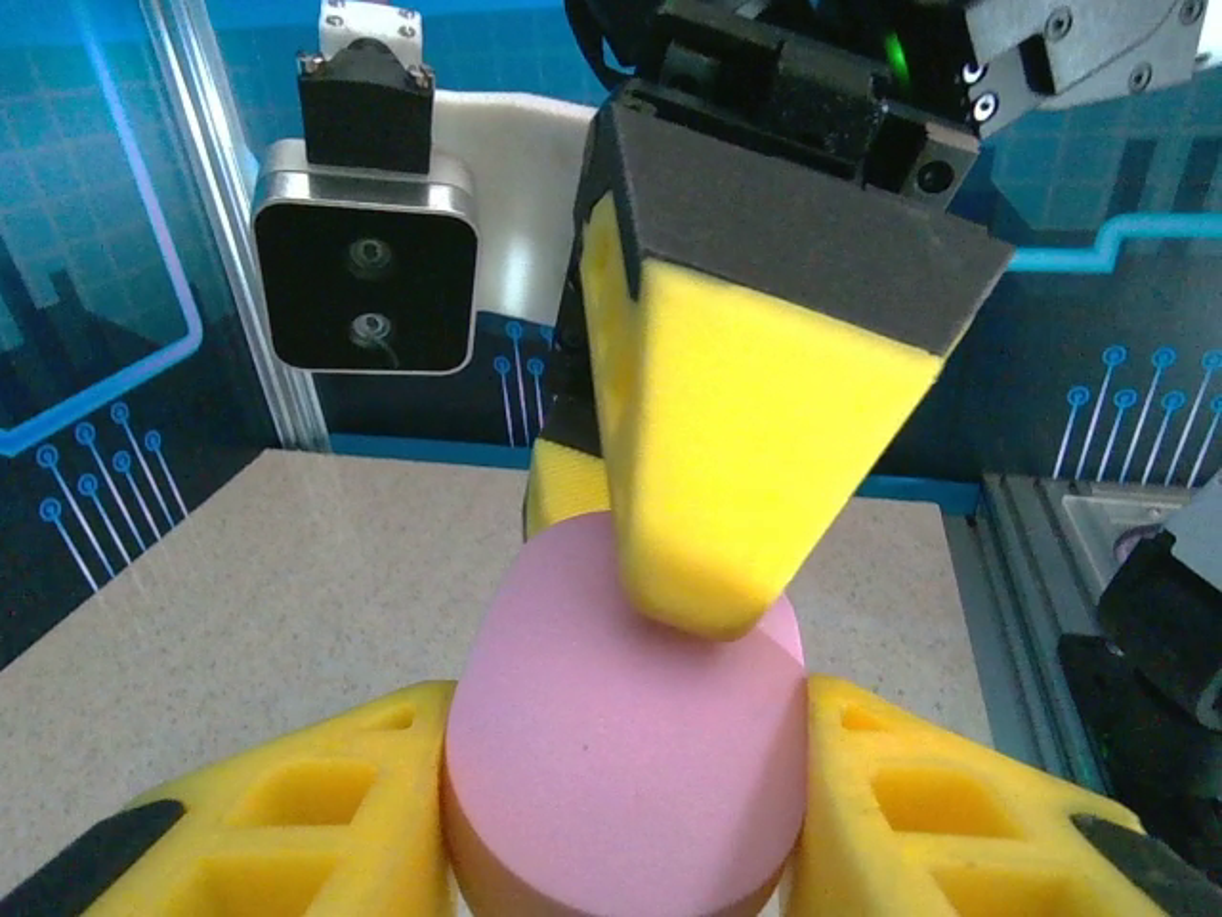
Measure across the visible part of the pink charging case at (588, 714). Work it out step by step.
Actual size ≈ 3.8 cm
Endpoints: (449, 714), (806, 714)
Apparent size = 806 - 449 = 357 px
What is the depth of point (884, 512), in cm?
65.7
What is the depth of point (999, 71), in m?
0.18
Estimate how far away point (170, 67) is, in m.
0.65
